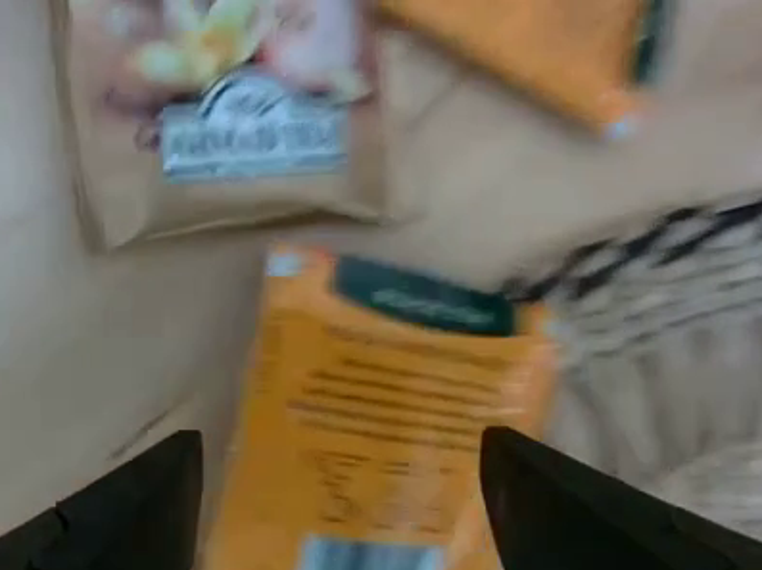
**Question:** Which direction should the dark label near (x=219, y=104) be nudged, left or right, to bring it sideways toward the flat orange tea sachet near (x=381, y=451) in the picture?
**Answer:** right

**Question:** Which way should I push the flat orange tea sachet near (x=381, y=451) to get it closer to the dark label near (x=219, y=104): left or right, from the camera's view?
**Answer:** left

